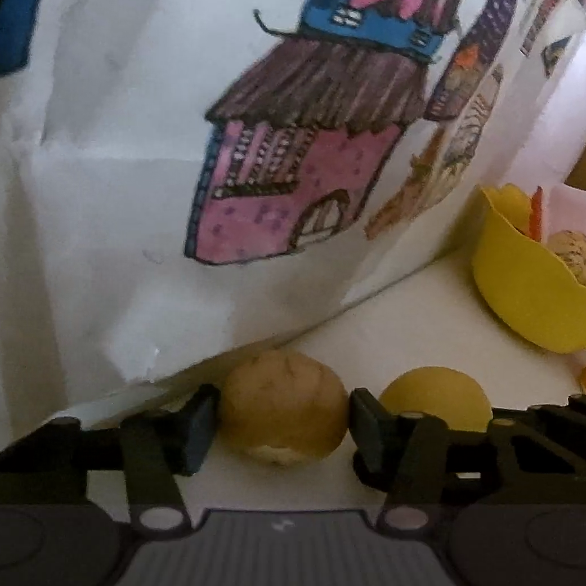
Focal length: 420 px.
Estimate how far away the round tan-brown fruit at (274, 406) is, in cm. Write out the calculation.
Actual size ≈ 4.3 cm
Endpoints: (220, 405), (348, 409)
Apparent size = √((348 − 220)² + (409 − 405)²) = 128 px
Distance = focal length × actual size / apparent size = 420 × 4.3 / 128 = 14.1 cm
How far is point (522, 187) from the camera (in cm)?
45.7
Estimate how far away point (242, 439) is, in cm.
13.3
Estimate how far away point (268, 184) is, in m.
0.107
